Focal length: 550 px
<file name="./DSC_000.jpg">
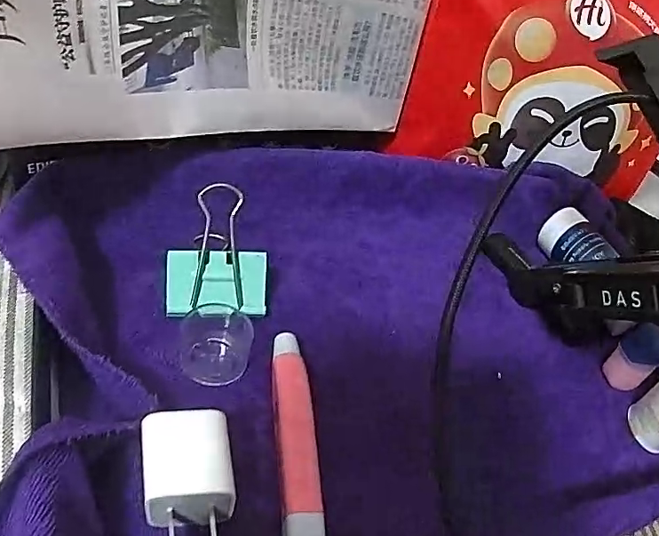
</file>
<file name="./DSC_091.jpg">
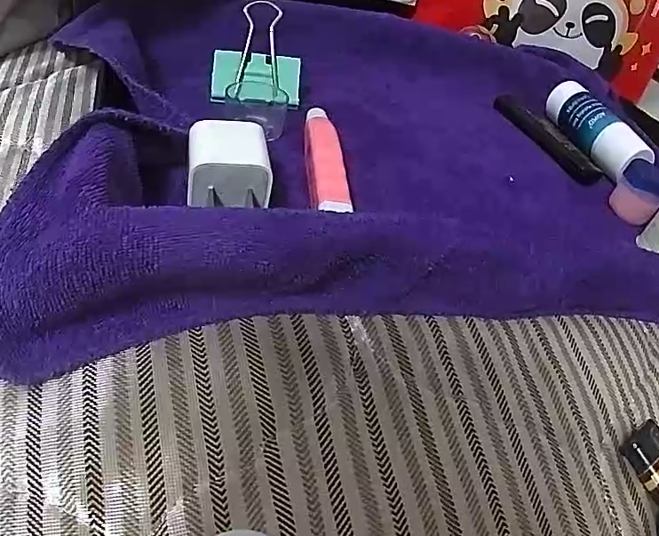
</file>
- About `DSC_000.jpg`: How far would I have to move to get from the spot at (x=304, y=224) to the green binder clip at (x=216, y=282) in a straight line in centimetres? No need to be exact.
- ~7 centimeters.
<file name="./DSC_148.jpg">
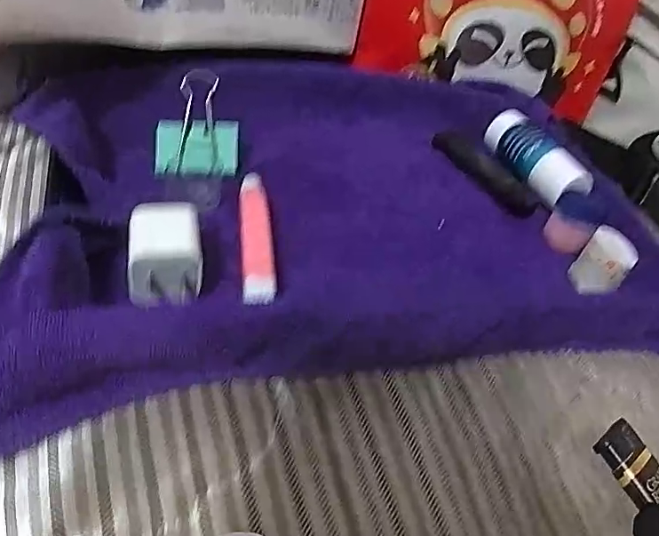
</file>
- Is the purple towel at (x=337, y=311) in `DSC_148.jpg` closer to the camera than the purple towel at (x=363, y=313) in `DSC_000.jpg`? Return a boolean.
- True
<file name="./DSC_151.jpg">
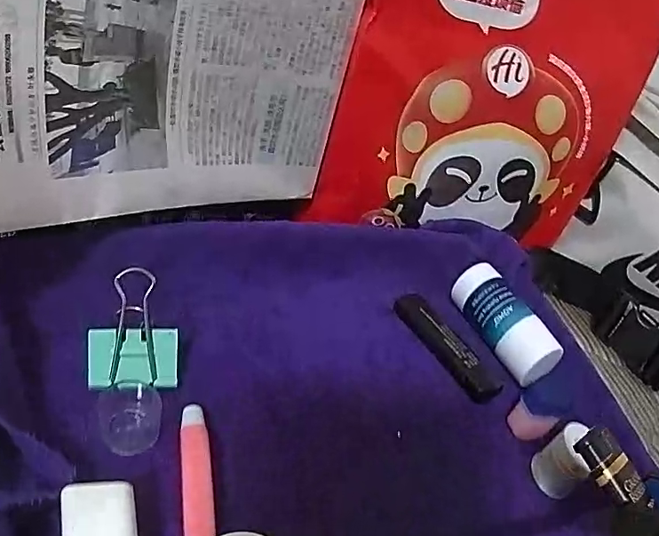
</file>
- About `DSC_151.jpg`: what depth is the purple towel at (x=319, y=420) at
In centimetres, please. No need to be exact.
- ~25 centimeters.
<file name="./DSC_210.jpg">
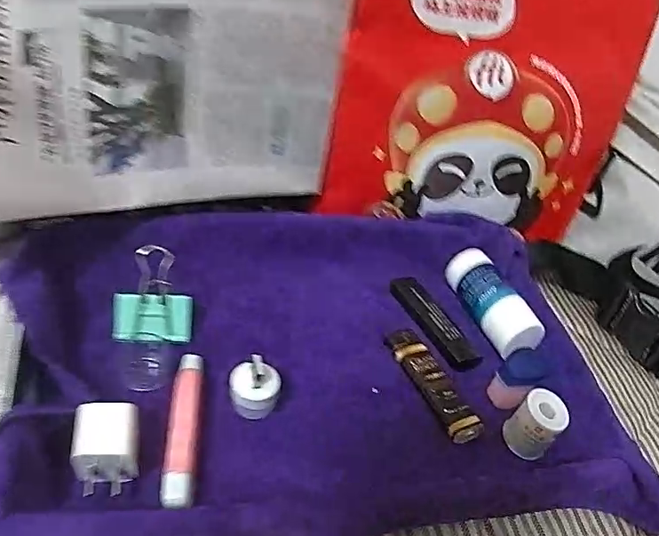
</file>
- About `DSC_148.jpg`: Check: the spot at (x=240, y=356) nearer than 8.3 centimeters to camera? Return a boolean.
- False
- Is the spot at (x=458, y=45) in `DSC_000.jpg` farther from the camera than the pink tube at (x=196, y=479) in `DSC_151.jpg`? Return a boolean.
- True
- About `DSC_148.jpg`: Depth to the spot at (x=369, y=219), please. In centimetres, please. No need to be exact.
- ~28 centimeters.
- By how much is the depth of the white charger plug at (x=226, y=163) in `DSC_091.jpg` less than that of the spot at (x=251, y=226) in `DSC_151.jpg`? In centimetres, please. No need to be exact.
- 13 centimeters.
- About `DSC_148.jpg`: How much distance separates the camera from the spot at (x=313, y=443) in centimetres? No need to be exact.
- ~18 centimeters.
